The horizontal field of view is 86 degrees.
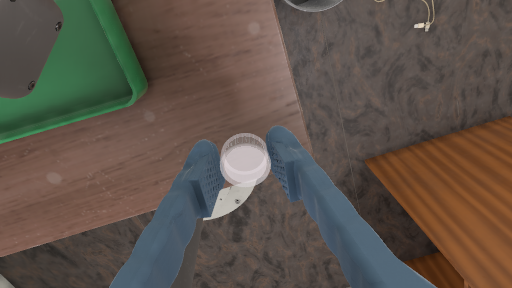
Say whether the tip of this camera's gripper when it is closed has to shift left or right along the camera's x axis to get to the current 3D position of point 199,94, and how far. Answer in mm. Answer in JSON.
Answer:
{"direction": "left", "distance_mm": 44}

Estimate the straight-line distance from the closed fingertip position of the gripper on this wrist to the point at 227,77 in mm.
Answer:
96

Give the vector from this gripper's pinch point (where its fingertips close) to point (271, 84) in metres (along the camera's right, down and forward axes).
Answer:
(0.021, -0.061, 0.072)

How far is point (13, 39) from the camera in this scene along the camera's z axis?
0.309 feet

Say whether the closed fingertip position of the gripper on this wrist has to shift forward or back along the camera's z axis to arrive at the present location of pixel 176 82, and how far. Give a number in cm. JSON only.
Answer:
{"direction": "forward", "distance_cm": 6.7}

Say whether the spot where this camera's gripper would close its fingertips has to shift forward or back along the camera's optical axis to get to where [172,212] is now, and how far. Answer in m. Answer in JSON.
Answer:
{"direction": "back", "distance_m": 0.056}

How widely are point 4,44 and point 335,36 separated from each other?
1038 millimetres

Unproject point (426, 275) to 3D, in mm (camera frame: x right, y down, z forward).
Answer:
(869, 670, 1410)

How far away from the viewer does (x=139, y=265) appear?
0.314 ft

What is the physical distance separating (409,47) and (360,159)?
48.1 cm

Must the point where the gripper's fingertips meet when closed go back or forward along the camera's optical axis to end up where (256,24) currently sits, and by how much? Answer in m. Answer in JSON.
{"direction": "forward", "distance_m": 0.051}

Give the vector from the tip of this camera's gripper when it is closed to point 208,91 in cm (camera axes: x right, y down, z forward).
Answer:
(-3.5, -5.5, 7.2)

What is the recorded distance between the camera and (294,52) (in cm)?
101.0

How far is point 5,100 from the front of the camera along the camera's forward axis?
0.24 meters

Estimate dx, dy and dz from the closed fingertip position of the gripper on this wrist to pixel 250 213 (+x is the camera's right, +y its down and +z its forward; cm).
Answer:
(-1.9, 32.2, 113.5)

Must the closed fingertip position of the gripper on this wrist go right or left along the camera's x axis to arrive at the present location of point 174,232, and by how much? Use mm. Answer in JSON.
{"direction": "left", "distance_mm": 27}

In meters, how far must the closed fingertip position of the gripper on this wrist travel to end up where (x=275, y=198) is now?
1.14

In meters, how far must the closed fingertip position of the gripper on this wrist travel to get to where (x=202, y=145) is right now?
0.03

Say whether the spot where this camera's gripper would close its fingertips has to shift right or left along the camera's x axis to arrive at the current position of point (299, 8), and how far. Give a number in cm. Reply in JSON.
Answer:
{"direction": "right", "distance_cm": 11.9}

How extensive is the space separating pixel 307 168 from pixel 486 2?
4.146ft
